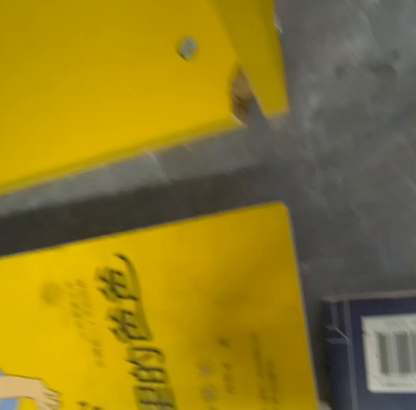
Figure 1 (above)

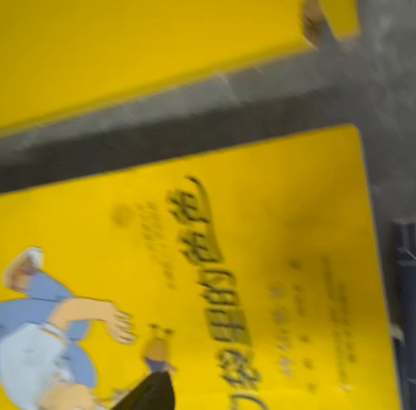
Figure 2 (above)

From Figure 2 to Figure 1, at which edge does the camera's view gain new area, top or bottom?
top
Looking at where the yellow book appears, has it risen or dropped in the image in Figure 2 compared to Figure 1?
risen
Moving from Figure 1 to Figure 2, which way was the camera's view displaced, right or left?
left
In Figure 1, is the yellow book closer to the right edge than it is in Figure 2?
no
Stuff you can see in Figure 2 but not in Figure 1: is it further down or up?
down
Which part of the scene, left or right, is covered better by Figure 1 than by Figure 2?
right
